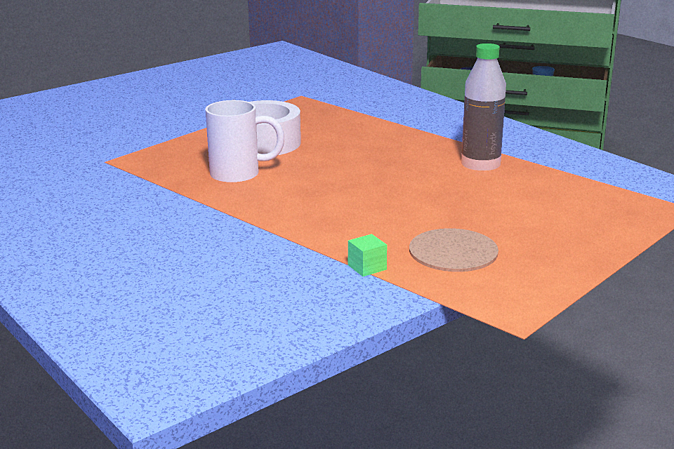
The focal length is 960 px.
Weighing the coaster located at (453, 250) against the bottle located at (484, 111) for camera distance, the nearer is the coaster.
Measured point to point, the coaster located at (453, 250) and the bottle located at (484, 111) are 0.26 meters apart.
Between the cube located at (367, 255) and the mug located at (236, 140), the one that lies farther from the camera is the mug.
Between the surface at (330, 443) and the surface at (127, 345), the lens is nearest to the surface at (127, 345).
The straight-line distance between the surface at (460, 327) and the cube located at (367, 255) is 1.18 meters.
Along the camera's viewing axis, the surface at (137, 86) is 1.66 meters out.
